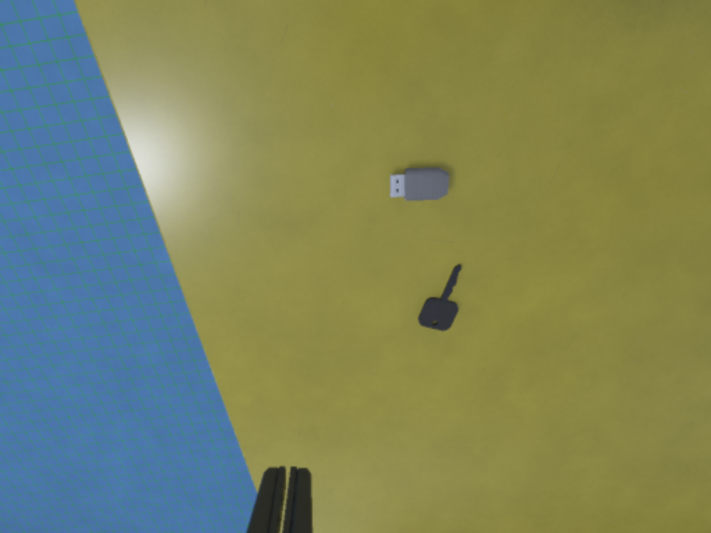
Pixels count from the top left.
Must the jaws be moved left so they line up with the spot at pixel (254, 135)? True or false?
Answer:
true
Robot self-check: advance 10 centimetres in gripper direction; still short of the key? True or false?
Answer:
true
How far to the side of the end effector does the plug lie? Use cm.
Answer:
right 5.8 centimetres
Could you work out how far sideways the hand has to go to line up with the key? Use cm.
Answer:
right 7.9 centimetres
Project the fingertip-to-plug vector onto the approach axis: how long is it? Use cm.
Answer:
21.2 centimetres
Is the spot at pixel (647, 45) or the spot at pixel (442, 38) nearer my end effector?
Answer:
the spot at pixel (442, 38)
How far vertically does the plug sit from the gripper's forward line, in the gripper's own frame? Use cm.
Answer:
up 0.3 centimetres
